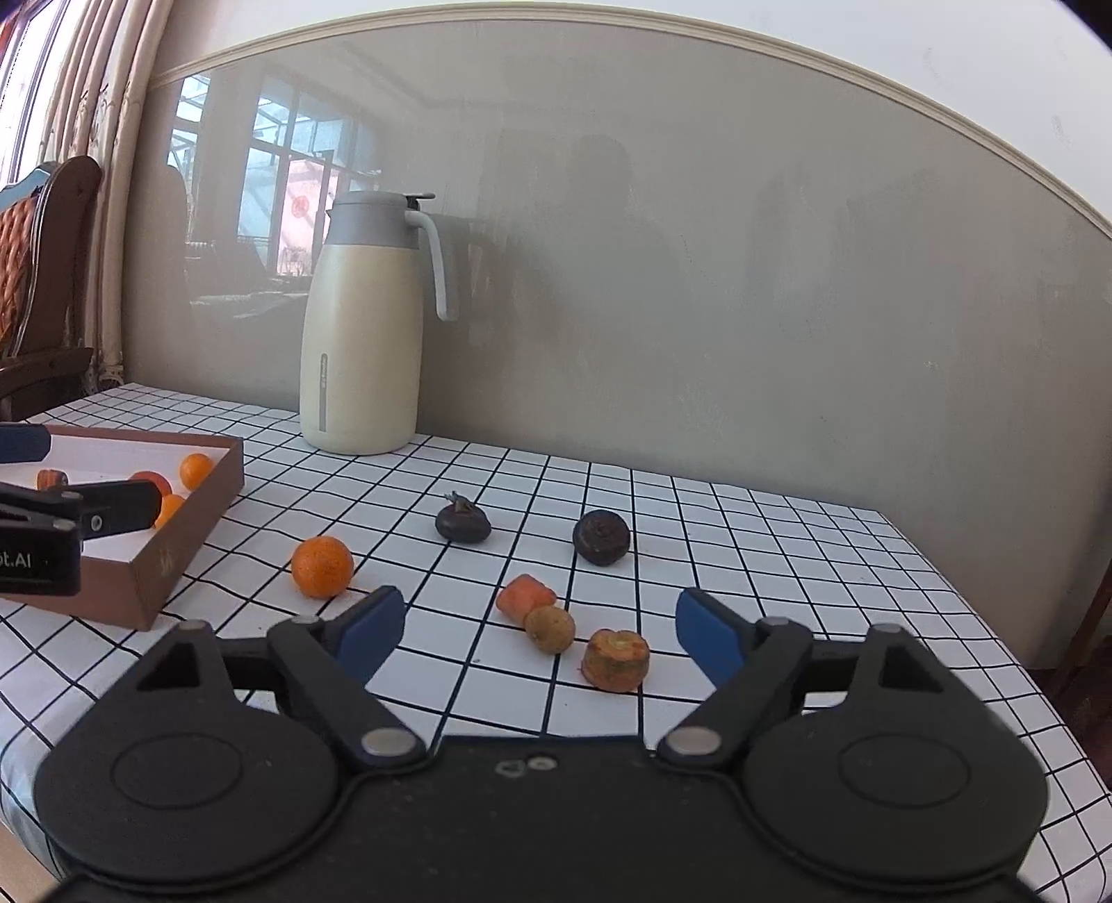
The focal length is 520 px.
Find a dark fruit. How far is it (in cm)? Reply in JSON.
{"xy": [600, 537], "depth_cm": 38.0}
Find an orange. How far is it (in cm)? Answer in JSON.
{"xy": [322, 565], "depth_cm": 28.3}
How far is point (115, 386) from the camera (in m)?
0.672
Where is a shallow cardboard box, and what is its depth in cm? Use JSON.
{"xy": [129, 575], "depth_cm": 20.9}
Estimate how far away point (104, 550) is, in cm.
27.3
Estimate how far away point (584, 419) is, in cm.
61.2
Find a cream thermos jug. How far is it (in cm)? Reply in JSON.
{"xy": [361, 340], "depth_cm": 47.9}
